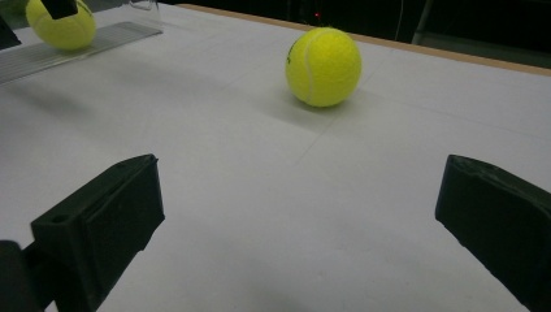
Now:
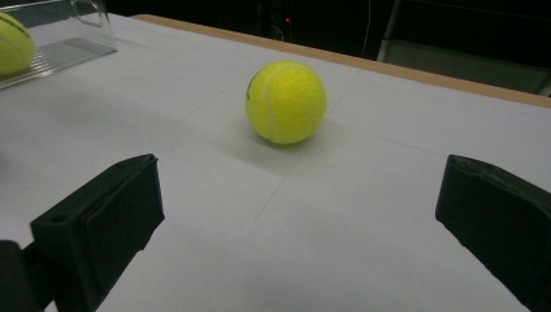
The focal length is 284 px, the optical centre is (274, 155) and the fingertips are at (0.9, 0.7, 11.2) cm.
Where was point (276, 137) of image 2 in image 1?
[313, 98]
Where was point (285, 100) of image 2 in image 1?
[324, 61]
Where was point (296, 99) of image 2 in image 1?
[334, 60]
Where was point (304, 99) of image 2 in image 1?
[342, 61]
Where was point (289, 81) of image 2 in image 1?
[328, 43]
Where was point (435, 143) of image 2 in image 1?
[470, 112]
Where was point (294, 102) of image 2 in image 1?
[332, 62]
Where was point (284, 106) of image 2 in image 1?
[323, 67]
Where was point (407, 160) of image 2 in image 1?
[440, 125]
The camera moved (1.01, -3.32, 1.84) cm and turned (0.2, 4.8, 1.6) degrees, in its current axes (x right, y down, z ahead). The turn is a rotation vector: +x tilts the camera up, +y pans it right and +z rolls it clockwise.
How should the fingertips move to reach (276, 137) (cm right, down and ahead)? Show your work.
In image 1: (313, 98)
Lens distortion: small
Without the rotation = (313, 98) rotated by (-0.2, -4.8, -1.6) degrees = (287, 99)
Parallax in y = 99 - 137 = -38 px
Pixels from centre = 99 - 155 = -56 px
Depth = (focal length * move down - pixels from centre * move ahead) / parallax = (284 * (-3.32) - (-56) * 1.84) / (-38) = (-942.88 - (-103.04)) / (-38) = -839.84 / (-38) = 22.1 cm
Right of the camera = (x - centre x) * depth / focal length = (276 - 274) * 22.1 / 284 = 0.2 cm
Down from the camera = (y - centre y) * depth / focal length = (137 - 155) * 22.1 / 284 = -1.4 cm
Offset = (right, down, depth) - fingertips = (0.2, -1.4, 22.1) - (0.9, 0.7, 11.2) = (-0.7, -2.1, 10.9) cm
Between the fingers? no
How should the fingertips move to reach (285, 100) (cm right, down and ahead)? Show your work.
In image 1: (324, 61)
Lens distortion: small
Without the rotation = (324, 61) rotated by (-0.2, -4.8, -1.6) degrees = (297, 62)
Parallax in y = 62 - 100 = -38 px
Pixels from centre = 62 - 155 = -93 px
Depth = (focal length * move down - pixels from centre * move ahead) / parallax = (284 * (-3.32) - (-93) * 1.84) / (-38) = (-942.88 - (-171.12)) / (-38) = -771.76 / (-38) = 20.3 cm
Right of the camera = (x - centre x) * depth / focal length = (285 - 274) * 20.3 / 284 = 0.8 cm
Down from the camera = (y - centre y) * depth / focal length = (100 - 155) * 20.3 / 284 = -3.9 cm
Offset = (right, down, depth) - fingertips = (0.8, -3.9, 20.3) - (0.9, 0.7, 11.2) = (-0.1, -4.6, 9.1) cm
Between the fingers? no
